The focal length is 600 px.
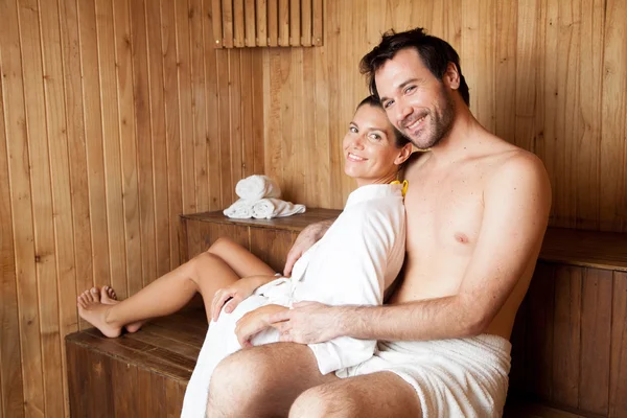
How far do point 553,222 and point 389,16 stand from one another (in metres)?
1.19

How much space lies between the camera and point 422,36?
1687 millimetres

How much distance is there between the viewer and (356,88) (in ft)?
9.78

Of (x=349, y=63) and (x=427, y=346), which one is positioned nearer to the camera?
(x=427, y=346)

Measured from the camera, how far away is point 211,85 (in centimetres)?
300

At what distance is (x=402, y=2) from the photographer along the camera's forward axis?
2.78 metres

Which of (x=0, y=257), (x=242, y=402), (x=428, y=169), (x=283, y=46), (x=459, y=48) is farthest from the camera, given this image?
(x=283, y=46)

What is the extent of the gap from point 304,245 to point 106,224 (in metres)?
1.03

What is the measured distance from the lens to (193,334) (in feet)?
8.05

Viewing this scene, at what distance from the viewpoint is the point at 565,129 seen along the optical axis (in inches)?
94.7

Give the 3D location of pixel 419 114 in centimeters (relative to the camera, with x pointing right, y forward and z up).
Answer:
(29, 163, 26)

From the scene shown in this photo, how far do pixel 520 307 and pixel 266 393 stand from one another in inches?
34.5

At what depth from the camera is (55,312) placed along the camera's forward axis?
242cm

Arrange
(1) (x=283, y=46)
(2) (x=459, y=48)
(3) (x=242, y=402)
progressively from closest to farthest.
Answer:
1. (3) (x=242, y=402)
2. (2) (x=459, y=48)
3. (1) (x=283, y=46)

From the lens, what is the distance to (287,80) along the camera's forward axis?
10.6 ft

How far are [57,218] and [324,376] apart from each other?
56.8 inches

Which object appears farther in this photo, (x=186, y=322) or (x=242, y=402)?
(x=186, y=322)

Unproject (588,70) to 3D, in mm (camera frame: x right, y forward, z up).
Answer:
(1062, 2326, 534)

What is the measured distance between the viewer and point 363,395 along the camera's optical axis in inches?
49.4

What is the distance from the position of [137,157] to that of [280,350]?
59.6 inches

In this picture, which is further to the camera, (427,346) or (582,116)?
(582,116)

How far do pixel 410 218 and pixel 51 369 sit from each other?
5.36 ft

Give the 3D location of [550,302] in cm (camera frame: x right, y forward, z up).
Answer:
(71, 180, -28)
